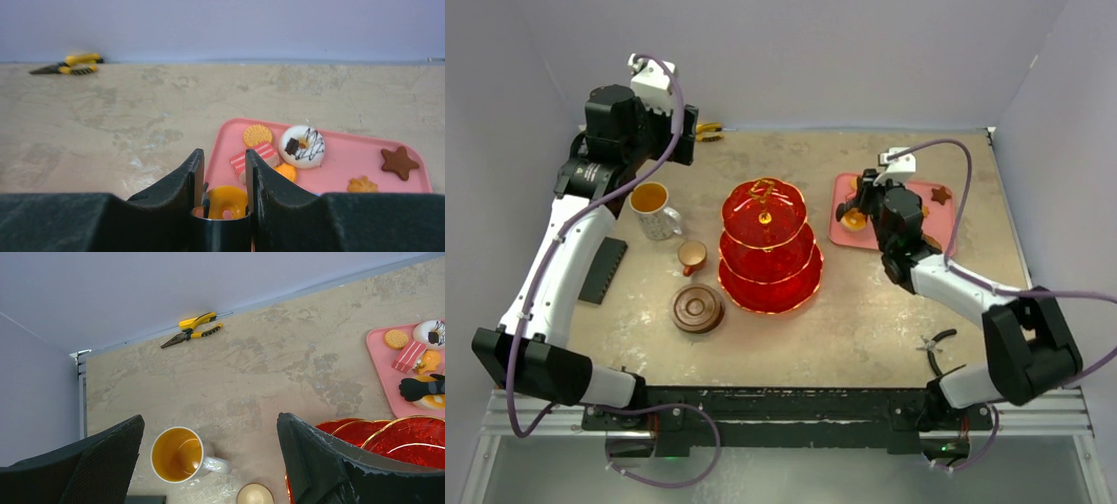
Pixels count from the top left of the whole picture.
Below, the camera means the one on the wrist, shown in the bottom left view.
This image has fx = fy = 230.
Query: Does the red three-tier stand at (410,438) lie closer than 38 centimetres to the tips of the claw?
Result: Yes
